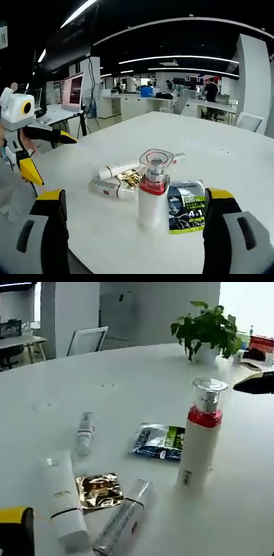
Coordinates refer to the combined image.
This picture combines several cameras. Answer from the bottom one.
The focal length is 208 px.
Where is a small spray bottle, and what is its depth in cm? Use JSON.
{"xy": [84, 435], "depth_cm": 36.9}
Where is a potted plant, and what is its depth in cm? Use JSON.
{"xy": [207, 328], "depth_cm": 95.4}
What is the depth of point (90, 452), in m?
0.367
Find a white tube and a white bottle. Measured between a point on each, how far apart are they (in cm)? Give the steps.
White tube: pixel (63, 500), depth ≈ 22.8 cm
White bottle: pixel (199, 446), depth ≈ 25.4 cm
Offset in the image plane ≈ 18.6 cm
Depth offset = 25.4 - 22.8 = 2.6 cm
Straight-line distance = sqrt(offset in the image plane^2 + depth offset^2) = sqrt(18.6^2 + 2.6^2) = 18.8 cm
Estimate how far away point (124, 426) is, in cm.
45.7
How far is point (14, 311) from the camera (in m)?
4.440
